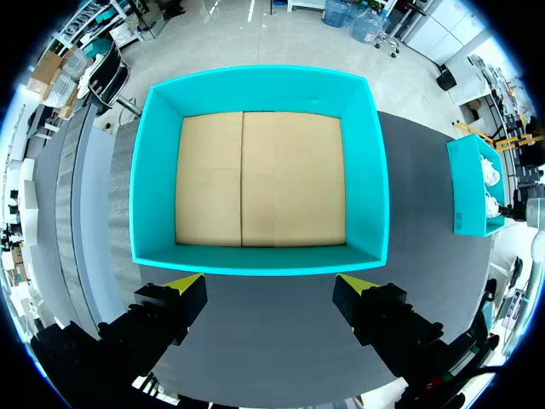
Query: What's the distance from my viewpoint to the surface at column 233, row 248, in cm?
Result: 33.2 centimetres.
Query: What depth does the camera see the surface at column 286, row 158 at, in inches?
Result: 13.6 inches.
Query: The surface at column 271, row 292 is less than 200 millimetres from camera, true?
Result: No.
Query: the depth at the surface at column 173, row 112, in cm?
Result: 29.6 centimetres.
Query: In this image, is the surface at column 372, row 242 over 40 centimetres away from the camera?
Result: No.
